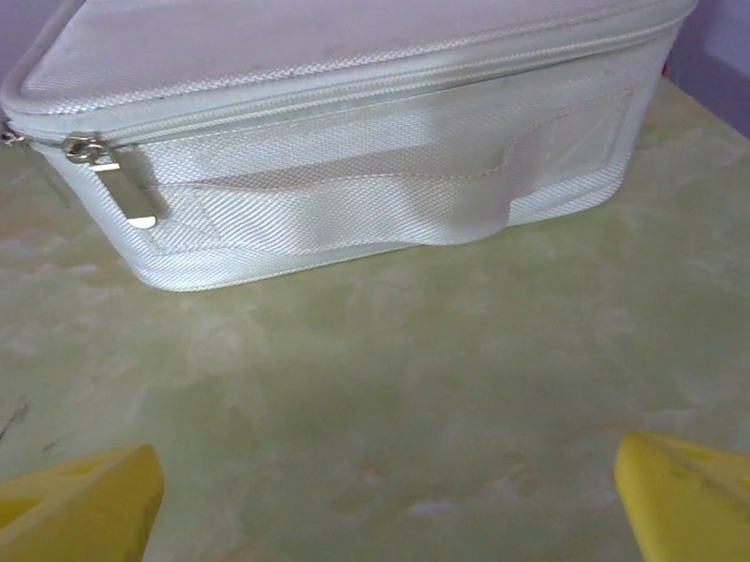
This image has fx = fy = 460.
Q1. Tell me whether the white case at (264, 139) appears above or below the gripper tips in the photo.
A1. In the photo, the white case at (264, 139) is above the gripper tips.

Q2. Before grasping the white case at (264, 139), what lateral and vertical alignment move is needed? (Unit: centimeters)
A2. Slide 4.0cm to the left and 5.1cm up.

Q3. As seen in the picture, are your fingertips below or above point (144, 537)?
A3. In the picture, the fingertips are above point (144, 537).

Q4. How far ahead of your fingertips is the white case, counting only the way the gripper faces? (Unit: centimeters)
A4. That'd be 8.8cm.

